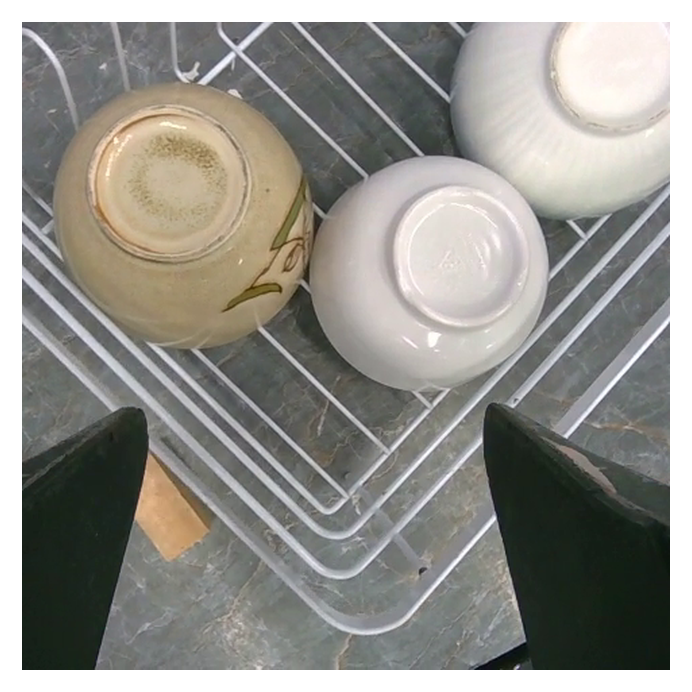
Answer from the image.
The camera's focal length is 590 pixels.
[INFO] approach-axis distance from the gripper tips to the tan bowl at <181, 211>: 9.6 centimeters
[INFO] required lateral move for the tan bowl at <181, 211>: left
